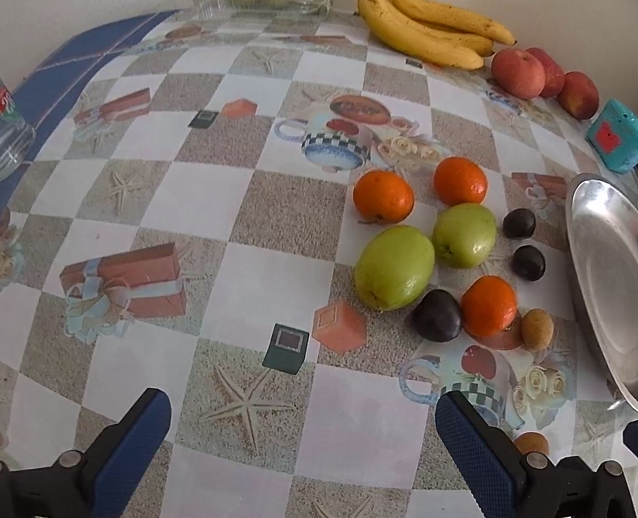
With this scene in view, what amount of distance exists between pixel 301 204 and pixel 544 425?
0.742 feet

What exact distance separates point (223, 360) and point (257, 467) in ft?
0.199

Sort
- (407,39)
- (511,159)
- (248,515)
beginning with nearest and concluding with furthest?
1. (248,515)
2. (511,159)
3. (407,39)

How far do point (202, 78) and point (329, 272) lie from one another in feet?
0.789

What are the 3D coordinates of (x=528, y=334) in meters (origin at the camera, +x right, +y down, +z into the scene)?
(0.136, 0.044, 0.170)

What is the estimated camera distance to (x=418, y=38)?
0.302 m

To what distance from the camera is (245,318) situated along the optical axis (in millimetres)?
172

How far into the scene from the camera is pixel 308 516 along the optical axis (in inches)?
4.95

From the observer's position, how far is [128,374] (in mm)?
150

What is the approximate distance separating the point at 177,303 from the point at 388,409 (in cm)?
13.4

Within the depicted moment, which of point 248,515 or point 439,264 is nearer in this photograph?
point 248,515

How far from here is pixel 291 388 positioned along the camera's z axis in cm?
15.7

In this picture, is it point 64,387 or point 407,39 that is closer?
point 64,387

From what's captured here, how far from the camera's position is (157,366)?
155 millimetres

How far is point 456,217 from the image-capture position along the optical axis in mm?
178

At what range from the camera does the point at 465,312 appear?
0.165 meters

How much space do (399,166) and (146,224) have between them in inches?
7.39

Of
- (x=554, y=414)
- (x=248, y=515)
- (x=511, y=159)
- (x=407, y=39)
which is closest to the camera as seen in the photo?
(x=248, y=515)

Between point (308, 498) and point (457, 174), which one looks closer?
point (308, 498)

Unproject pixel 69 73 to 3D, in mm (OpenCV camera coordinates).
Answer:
(-352, -291, 301)

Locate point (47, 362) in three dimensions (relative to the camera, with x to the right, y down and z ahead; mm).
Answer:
(-178, 62, 145)

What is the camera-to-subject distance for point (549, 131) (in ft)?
0.982

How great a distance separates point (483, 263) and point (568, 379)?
11.2 cm
